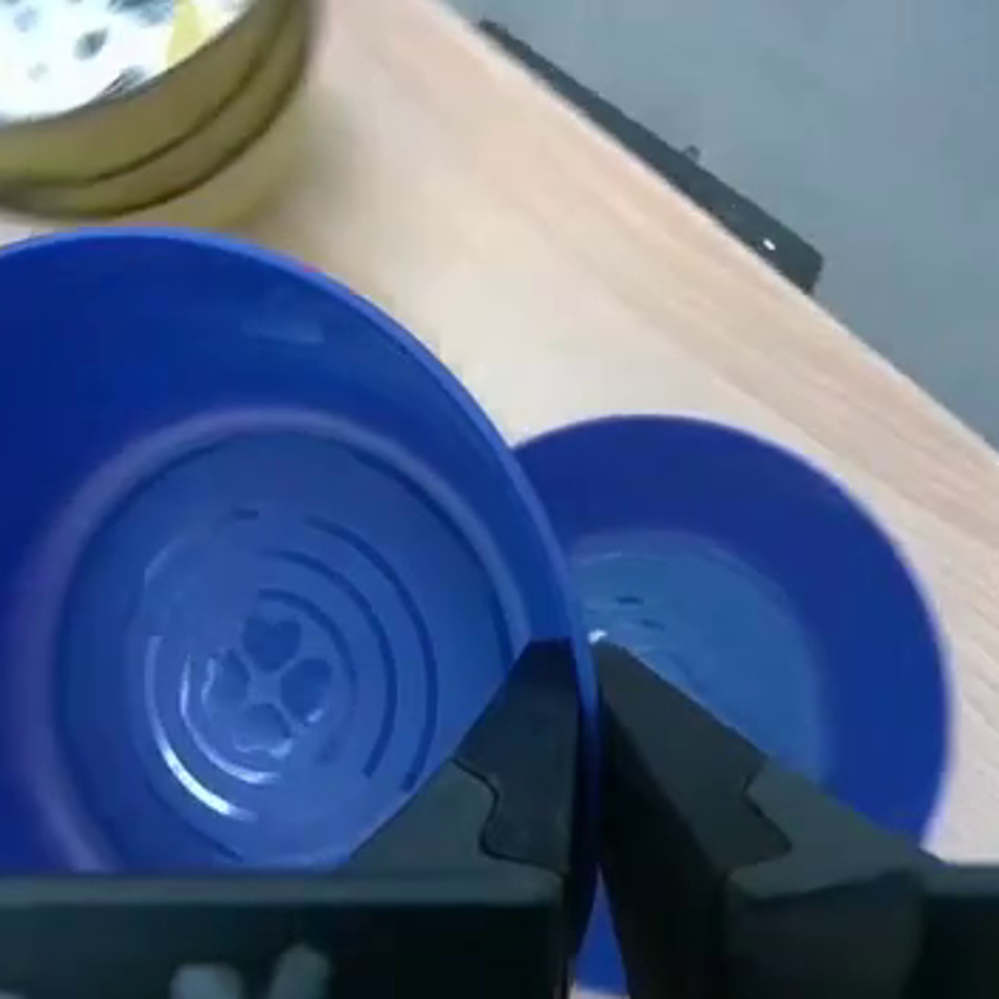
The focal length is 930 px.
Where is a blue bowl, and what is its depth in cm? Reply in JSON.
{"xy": [742, 577], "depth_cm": 23.5}
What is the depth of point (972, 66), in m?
1.346
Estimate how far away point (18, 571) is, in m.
0.149
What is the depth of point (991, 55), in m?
1.350
